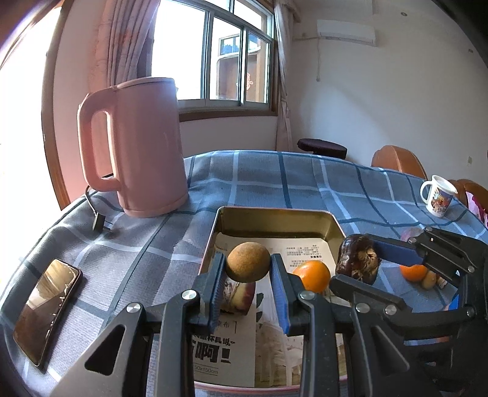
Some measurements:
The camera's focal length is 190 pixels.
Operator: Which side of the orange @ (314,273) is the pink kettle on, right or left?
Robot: Left.
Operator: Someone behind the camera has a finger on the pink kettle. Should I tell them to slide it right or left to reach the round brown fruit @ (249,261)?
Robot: Right.
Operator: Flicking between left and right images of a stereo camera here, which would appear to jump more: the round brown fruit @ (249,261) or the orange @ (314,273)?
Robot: The round brown fruit.
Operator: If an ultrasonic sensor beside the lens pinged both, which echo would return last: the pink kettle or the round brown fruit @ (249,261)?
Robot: The pink kettle.
